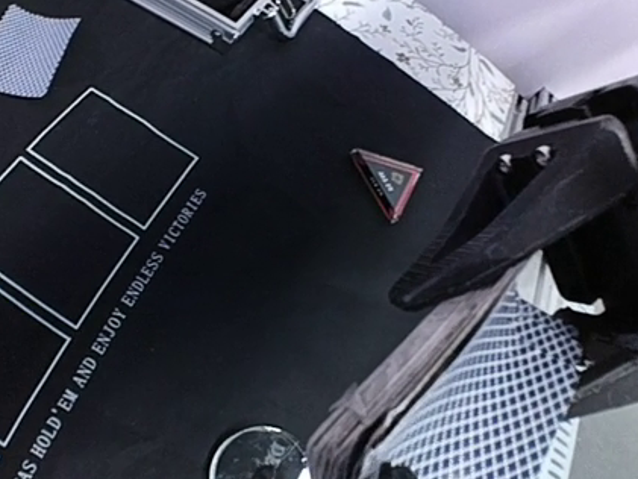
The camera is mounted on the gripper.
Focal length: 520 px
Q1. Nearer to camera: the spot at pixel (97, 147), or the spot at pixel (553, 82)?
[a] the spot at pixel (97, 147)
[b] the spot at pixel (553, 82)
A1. [a] the spot at pixel (97, 147)

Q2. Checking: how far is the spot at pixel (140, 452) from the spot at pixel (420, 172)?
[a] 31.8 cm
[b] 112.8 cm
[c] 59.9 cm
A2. [a] 31.8 cm

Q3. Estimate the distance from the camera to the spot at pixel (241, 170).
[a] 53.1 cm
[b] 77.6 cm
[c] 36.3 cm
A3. [c] 36.3 cm

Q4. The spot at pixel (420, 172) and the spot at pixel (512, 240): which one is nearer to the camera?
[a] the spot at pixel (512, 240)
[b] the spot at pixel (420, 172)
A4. [a] the spot at pixel (512, 240)

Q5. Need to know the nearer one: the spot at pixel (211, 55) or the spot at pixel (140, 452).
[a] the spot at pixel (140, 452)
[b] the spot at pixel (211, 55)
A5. [a] the spot at pixel (140, 452)

